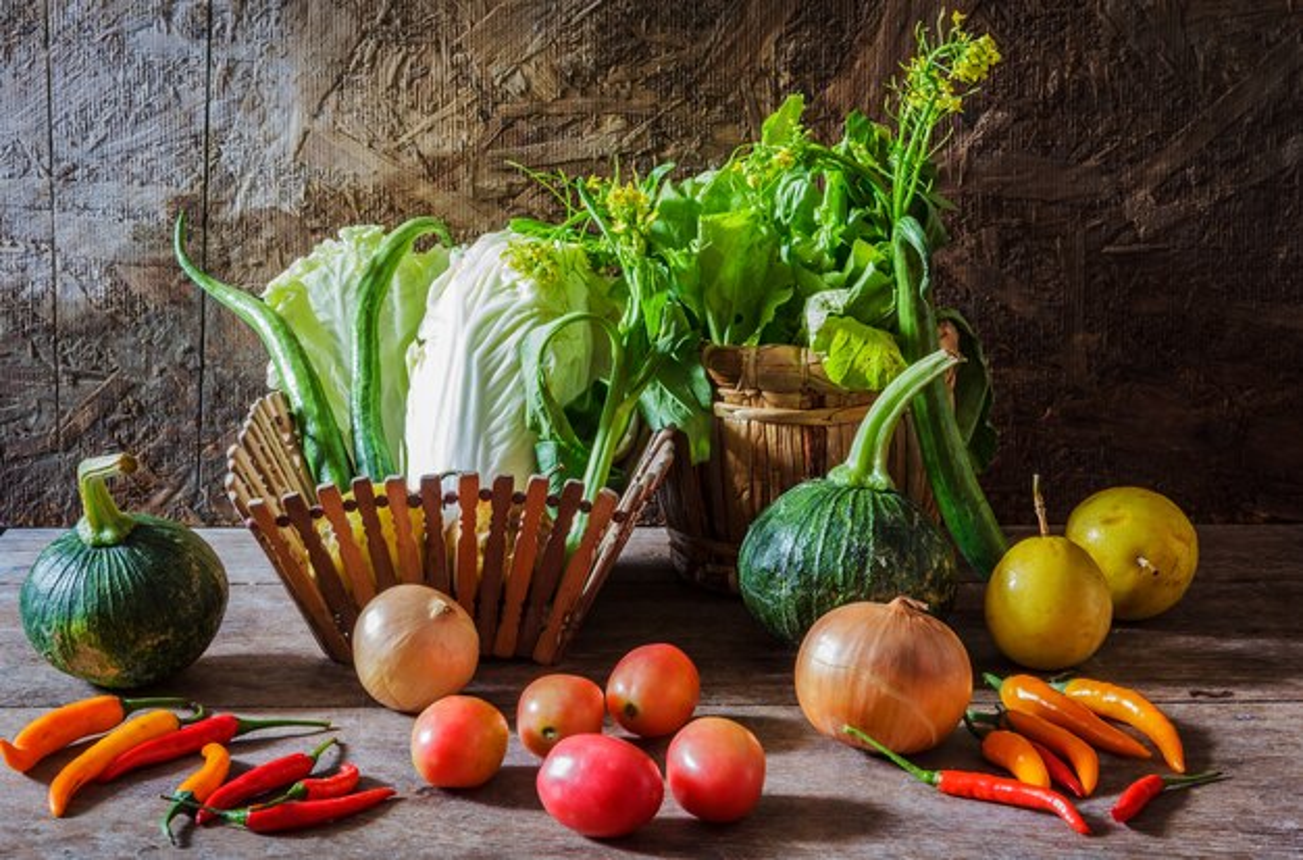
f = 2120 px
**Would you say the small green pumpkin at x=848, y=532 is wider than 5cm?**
yes

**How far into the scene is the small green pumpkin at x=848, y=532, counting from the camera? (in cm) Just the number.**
112

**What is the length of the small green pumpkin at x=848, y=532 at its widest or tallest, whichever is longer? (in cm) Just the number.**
18

